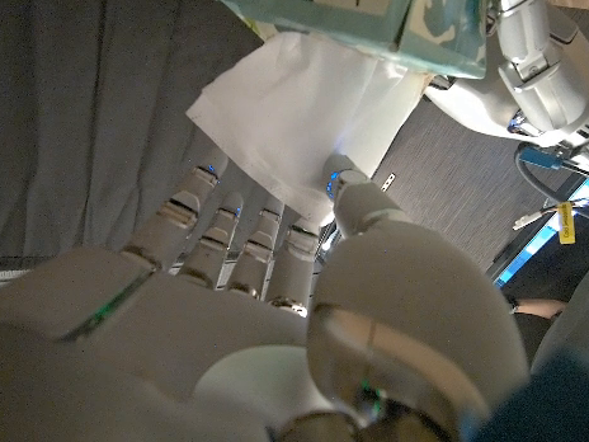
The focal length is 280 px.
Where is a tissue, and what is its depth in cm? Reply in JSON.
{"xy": [291, 118], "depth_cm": 12.2}
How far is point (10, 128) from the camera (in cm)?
46.9
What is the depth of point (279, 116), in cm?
12.1
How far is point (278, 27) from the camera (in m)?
0.115
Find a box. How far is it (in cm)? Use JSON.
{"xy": [342, 15], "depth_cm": 9.2}
